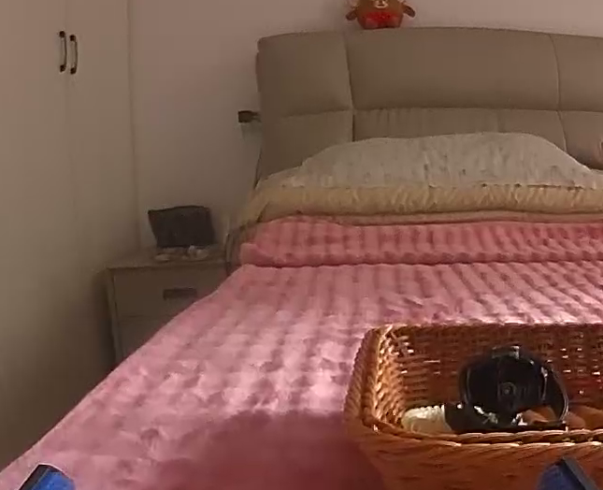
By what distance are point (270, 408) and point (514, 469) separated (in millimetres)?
224

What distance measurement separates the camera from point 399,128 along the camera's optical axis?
172.1 centimetres

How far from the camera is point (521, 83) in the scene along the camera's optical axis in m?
1.696

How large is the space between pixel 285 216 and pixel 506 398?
0.953 m

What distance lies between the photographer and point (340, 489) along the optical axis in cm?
29.3

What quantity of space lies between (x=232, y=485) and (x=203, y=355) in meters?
0.239

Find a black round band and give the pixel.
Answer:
(508, 388)

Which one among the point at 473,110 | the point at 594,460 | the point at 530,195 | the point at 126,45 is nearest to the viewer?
the point at 594,460

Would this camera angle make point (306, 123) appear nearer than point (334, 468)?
No

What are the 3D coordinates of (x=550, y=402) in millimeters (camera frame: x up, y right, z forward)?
(-82, 133, 279)

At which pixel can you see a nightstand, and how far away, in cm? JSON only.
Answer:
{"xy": [160, 295], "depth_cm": 173.4}

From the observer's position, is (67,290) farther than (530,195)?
Yes

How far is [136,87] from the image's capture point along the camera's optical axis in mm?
2023

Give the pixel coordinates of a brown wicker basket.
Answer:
(599, 477)

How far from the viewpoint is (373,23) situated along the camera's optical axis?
1825mm

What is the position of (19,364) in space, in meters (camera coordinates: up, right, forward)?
(-0.283, -0.710, 1.299)

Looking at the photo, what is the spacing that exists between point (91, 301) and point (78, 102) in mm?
620

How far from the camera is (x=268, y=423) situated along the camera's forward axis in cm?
38.2

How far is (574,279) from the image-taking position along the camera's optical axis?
803mm

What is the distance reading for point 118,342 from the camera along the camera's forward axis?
1.769 metres
